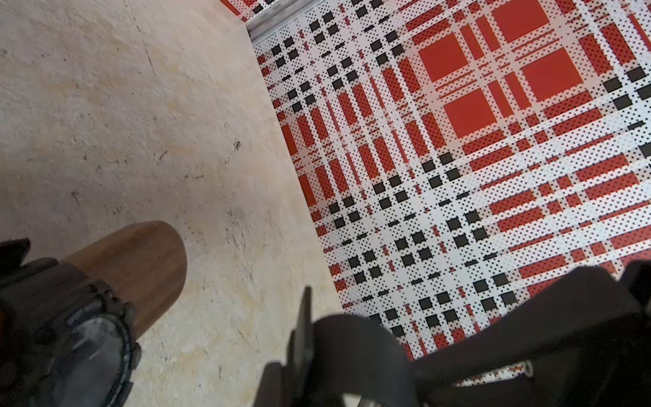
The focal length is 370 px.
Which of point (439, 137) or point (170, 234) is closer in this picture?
point (170, 234)

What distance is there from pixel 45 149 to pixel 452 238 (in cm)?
64.9

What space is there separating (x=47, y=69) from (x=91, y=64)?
0.157ft

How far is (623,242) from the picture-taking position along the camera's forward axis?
642mm

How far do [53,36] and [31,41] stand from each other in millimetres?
24

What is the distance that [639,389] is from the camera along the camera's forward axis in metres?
0.127

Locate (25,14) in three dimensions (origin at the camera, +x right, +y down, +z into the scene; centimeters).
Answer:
(-23.9, -14.1, 26.3)

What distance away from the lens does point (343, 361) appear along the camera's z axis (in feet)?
0.294

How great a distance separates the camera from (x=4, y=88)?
231 mm

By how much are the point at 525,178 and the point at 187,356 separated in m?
0.614

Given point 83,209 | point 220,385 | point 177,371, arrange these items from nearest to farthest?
point 83,209 < point 177,371 < point 220,385

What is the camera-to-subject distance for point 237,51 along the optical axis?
661mm

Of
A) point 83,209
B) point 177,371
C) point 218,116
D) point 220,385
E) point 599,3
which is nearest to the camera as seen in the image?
point 83,209

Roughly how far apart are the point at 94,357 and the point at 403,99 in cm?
70.0

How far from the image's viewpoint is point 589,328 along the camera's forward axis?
0.383 feet

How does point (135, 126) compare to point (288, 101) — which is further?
point (288, 101)

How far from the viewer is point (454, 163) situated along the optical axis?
0.715m

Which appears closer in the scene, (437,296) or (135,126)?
(135,126)

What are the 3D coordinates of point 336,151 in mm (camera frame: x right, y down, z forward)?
(23, -106, 785)

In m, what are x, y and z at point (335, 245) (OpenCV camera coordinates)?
(0.018, 0.080, 0.785)

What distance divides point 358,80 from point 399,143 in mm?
155

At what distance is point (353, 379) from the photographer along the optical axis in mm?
86

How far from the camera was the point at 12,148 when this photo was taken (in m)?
0.225
